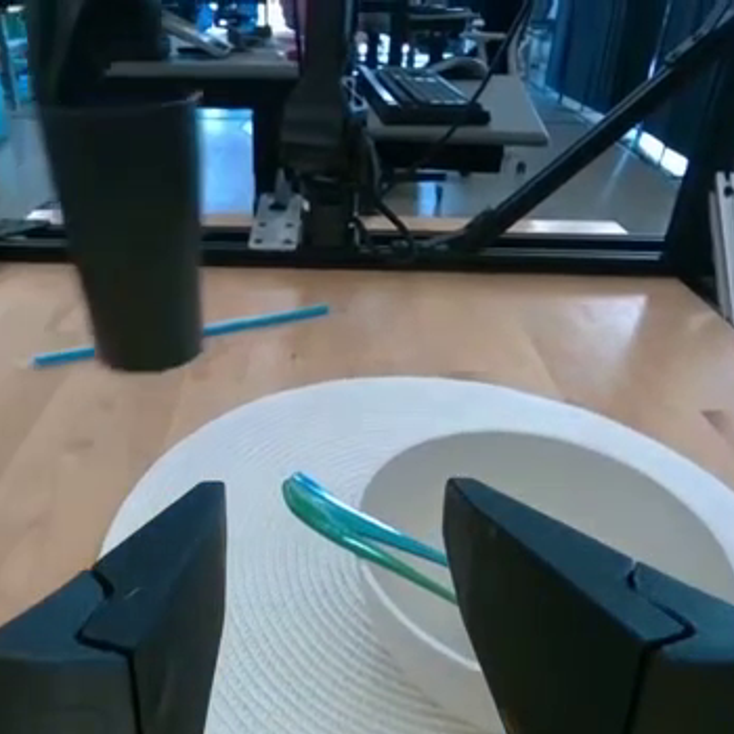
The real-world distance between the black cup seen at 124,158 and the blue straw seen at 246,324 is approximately 0.312 meters.
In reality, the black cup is 0.062 meters wide.
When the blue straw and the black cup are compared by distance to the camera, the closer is the black cup.
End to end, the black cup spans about 0.132 meters.
